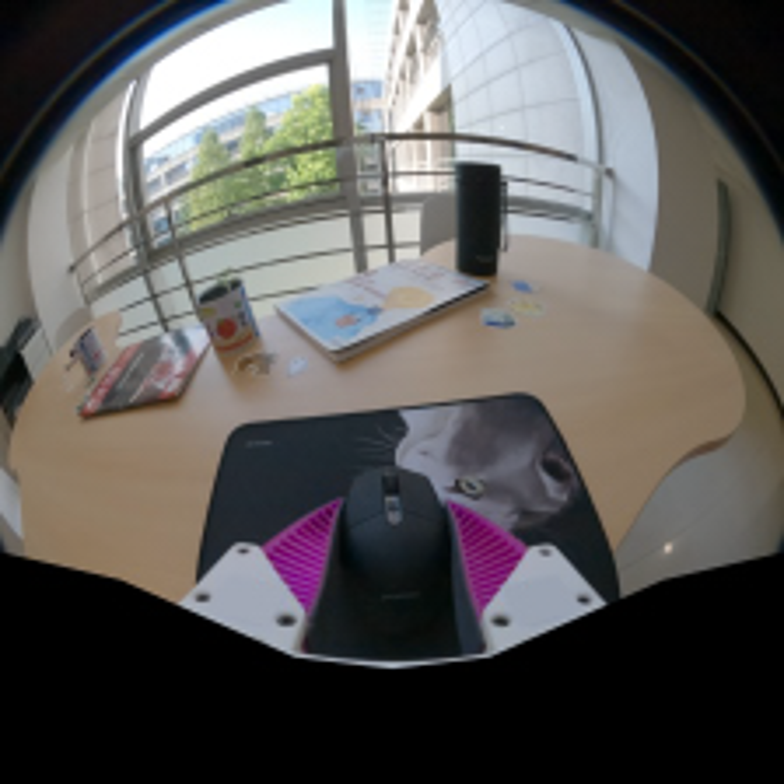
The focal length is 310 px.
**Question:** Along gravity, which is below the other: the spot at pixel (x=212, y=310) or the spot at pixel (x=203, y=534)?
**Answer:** The spot at pixel (x=203, y=534) is lower.

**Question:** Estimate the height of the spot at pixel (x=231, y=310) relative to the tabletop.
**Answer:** It's 62 millimeters up.

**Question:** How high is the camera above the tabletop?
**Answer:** It's 200 millimeters up.

